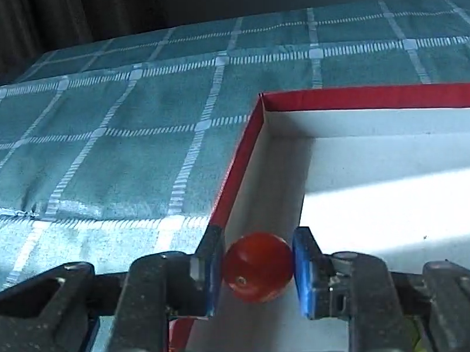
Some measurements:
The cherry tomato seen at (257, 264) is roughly twenty-three millimetres across.
